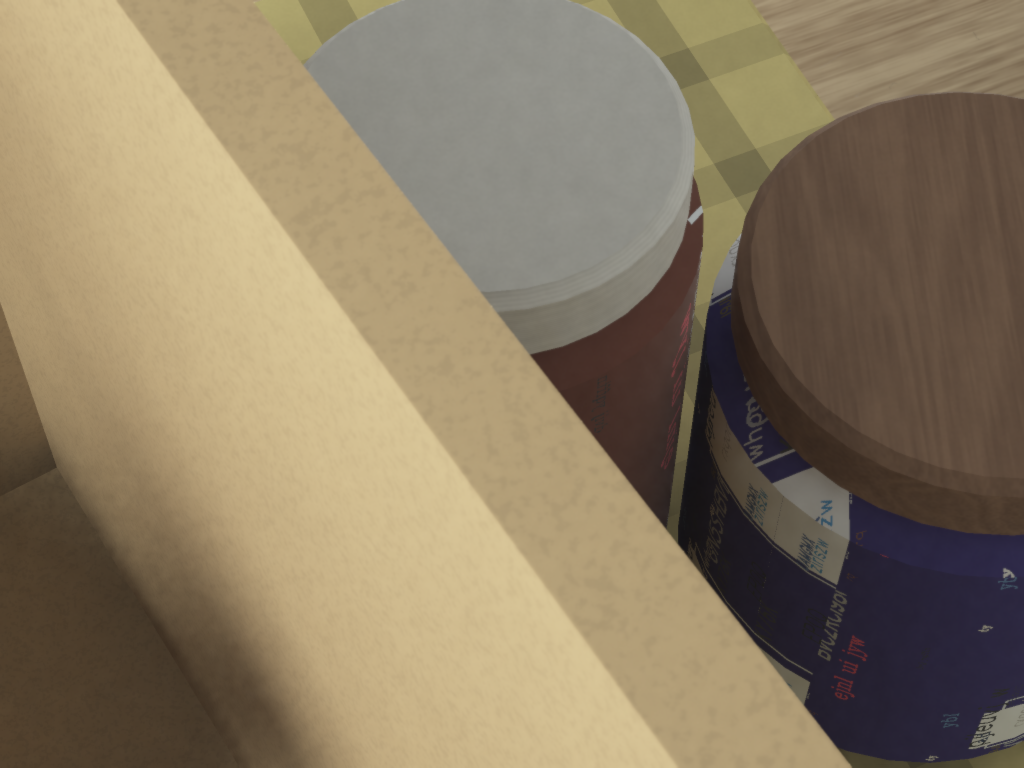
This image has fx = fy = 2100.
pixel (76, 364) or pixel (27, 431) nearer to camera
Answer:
Pixel (76, 364).
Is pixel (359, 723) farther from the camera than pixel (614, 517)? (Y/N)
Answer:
Y.
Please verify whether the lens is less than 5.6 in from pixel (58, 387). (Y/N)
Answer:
N.
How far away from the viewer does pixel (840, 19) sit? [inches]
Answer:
54.0 in.
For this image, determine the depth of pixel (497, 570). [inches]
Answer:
6.3 in.
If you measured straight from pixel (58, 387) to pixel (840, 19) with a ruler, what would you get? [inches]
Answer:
42.9 in.
